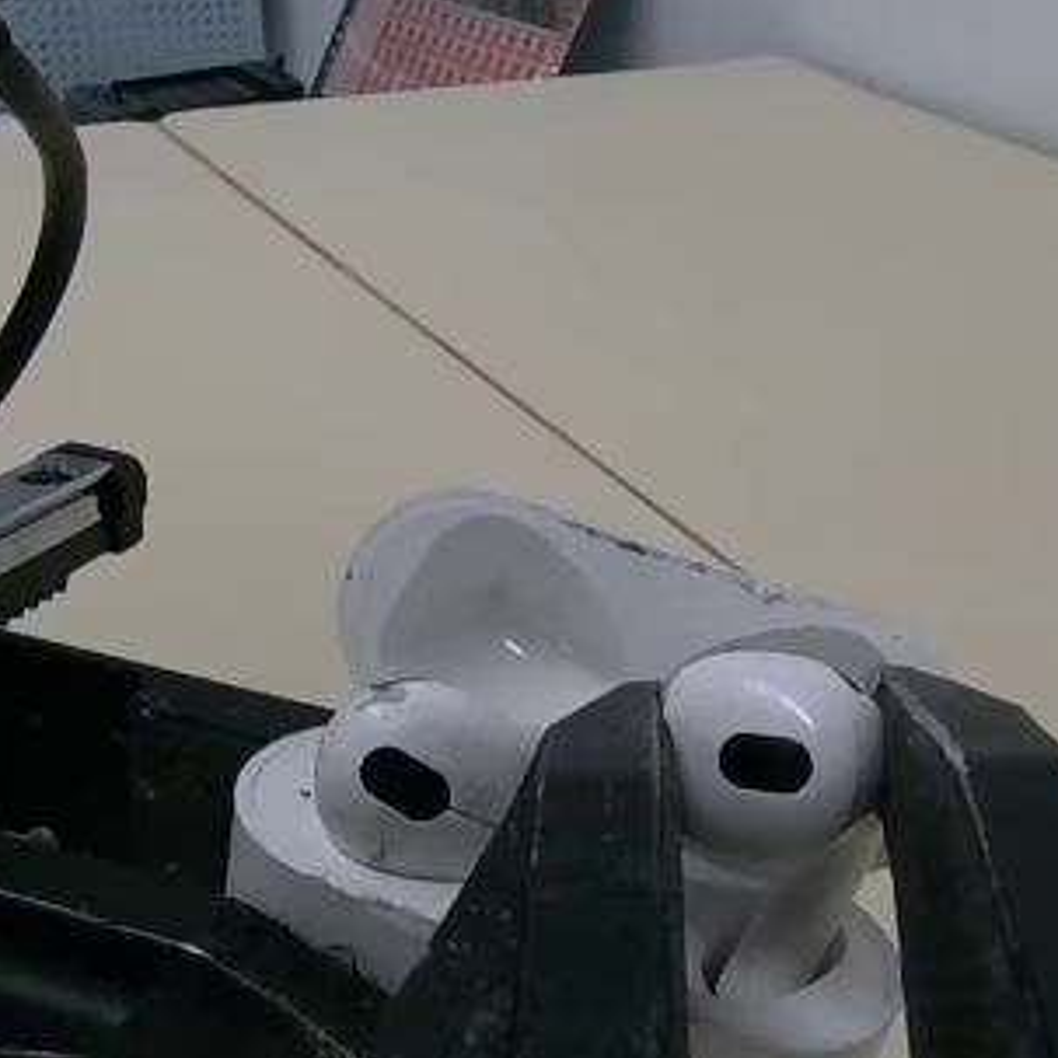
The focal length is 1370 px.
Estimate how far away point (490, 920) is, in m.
0.072
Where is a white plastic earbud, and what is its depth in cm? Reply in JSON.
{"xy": [420, 762], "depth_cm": 10.3}
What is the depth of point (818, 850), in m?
0.093
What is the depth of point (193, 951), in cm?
9.5
